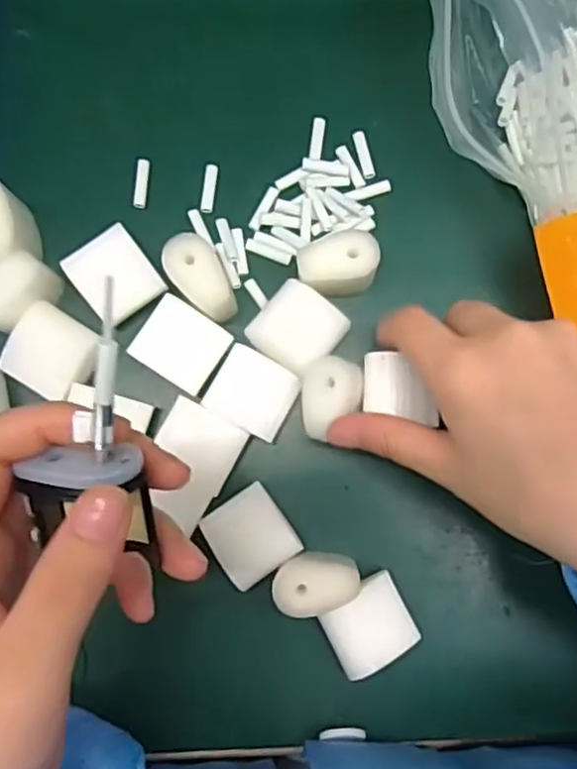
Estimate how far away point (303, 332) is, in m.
0.299
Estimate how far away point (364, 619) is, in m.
0.288
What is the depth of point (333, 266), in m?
0.296
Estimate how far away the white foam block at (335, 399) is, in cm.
29.4
